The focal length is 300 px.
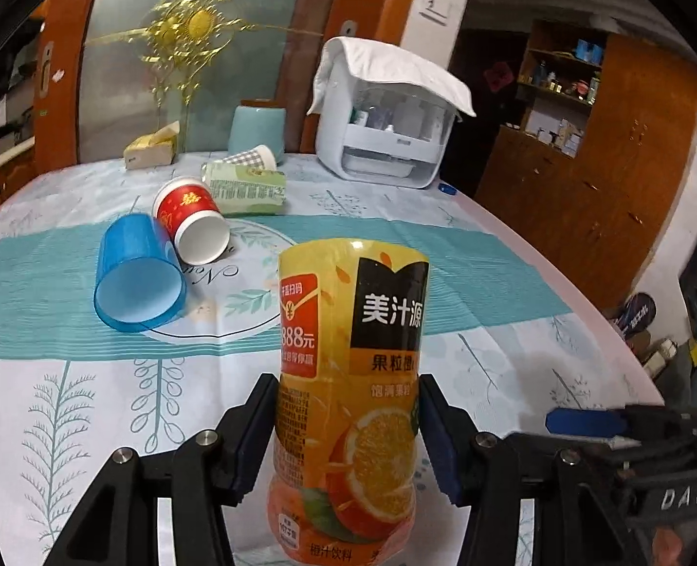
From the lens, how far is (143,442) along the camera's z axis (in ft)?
0.403

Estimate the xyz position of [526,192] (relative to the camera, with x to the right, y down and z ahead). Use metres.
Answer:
(1.195, -0.630, 1.696)

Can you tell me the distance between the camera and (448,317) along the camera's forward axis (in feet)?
0.939

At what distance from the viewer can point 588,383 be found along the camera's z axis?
0.818ft

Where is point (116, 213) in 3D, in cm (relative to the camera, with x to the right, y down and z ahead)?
(-31.3, -10.2, 31.0)

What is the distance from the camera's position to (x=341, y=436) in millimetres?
82

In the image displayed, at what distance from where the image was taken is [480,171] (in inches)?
82.70

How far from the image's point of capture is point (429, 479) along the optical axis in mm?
148

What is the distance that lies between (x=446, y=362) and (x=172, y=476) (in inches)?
8.63

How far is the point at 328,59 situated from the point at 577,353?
662 mm

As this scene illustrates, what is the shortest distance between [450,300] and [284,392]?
0.252 meters

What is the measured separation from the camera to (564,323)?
0.339 meters

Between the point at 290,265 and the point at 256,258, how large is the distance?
0.670ft

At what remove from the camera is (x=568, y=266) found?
142.7 centimetres

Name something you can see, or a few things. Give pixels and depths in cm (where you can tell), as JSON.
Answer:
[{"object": "white organiser box", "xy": [387, 136], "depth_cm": 51.5}, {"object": "green-label cup", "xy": [247, 195], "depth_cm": 33.2}, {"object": "checked cup", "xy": [250, 158]}, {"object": "tissue box", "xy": [151, 145], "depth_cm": 44.3}, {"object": "orange juice-label cup", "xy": [350, 375], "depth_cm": 8.7}, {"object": "red paper cup", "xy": [193, 218], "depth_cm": 22.9}]

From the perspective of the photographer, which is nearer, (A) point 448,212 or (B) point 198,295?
(B) point 198,295

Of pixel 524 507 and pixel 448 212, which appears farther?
pixel 448 212

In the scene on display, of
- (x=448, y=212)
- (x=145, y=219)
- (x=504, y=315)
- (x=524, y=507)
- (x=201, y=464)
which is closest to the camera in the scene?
(x=201, y=464)
